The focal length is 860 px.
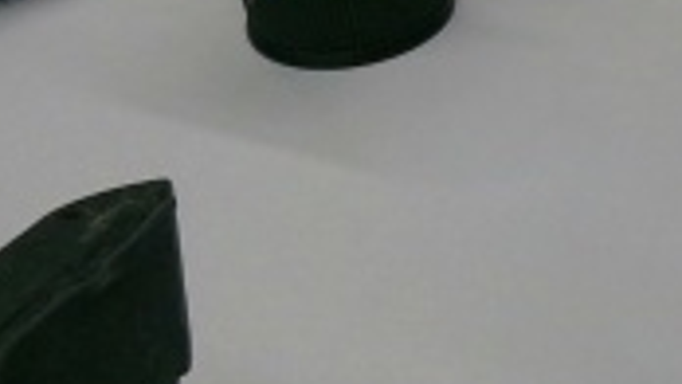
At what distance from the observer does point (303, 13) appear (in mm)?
306

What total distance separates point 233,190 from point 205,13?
4.76 inches

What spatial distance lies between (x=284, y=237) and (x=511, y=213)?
65 millimetres

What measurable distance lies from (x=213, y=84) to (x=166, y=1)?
3.00 inches

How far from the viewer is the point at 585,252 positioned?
0.222 m

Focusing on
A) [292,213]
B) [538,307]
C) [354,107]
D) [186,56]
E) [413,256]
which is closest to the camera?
[538,307]

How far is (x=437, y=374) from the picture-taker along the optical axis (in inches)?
8.02

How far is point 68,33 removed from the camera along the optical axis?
1.231ft

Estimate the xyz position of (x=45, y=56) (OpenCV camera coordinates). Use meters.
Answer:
(-0.115, -0.054, 0.362)

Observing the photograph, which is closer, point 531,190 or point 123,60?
point 531,190

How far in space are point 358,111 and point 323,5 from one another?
41 mm

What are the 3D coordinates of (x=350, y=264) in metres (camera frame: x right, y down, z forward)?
(0.003, 0.020, 0.238)

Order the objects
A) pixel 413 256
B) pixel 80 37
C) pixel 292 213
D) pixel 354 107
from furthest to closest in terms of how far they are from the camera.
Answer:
pixel 80 37 → pixel 354 107 → pixel 292 213 → pixel 413 256

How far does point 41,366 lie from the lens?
0.068 meters

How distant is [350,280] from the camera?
0.234m

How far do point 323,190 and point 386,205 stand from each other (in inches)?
0.86

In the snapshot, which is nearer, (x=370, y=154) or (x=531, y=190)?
(x=531, y=190)

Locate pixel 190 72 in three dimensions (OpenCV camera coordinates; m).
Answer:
(-0.055, -0.045, 0.334)

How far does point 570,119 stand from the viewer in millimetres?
267

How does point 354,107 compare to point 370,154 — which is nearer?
point 370,154

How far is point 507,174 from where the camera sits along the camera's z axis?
0.829 feet

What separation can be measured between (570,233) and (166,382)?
163 millimetres

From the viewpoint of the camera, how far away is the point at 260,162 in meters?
0.281
